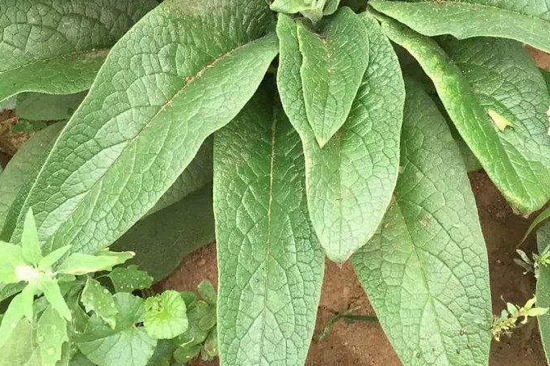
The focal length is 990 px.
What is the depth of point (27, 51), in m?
0.763
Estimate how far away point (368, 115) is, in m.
0.711
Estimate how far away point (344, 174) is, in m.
0.688
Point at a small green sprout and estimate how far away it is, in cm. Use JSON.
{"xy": [514, 318], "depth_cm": 79.0}
